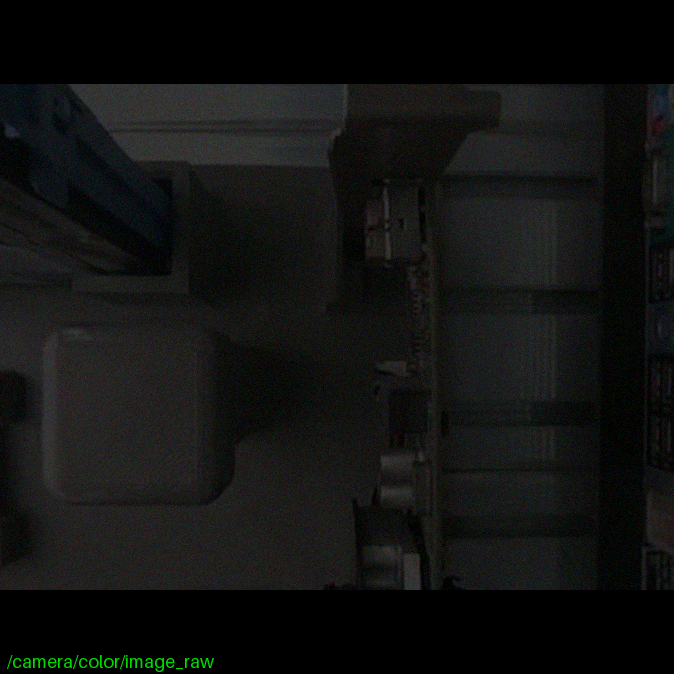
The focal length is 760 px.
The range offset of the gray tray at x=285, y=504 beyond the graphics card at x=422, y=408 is 0.112 m.
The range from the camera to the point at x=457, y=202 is 0.267 m.
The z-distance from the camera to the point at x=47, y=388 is 0.119 m.
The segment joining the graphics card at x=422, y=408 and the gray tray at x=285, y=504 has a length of 0.124 m.
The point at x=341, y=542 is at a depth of 0.257 m.
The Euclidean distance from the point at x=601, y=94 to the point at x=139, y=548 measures 0.217 m.
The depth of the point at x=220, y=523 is 0.257 m.
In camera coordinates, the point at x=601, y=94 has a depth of 0.252 m.
